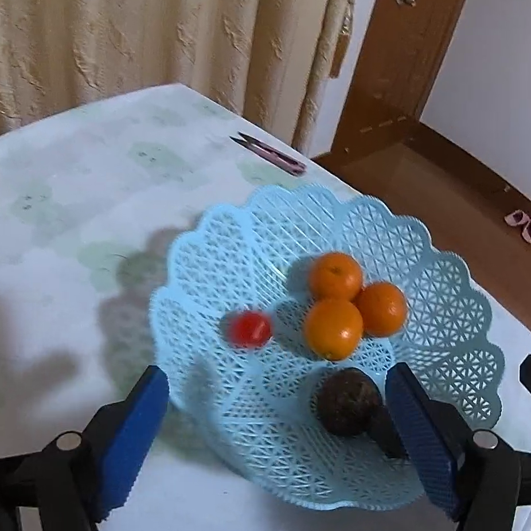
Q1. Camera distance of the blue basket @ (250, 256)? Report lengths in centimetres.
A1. The blue basket @ (250, 256) sits about 24.5 centimetres away.

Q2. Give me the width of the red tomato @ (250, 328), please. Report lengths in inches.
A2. Best guess: 1.0 inches.

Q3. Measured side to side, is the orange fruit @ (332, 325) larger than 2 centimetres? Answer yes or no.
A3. Yes

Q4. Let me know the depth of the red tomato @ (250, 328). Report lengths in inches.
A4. Its depth is about 8.2 inches.

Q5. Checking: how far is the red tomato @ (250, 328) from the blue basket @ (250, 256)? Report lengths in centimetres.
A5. Approximately 5.8 centimetres.

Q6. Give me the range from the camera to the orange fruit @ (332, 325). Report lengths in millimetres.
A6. The orange fruit @ (332, 325) sits about 207 millimetres away.

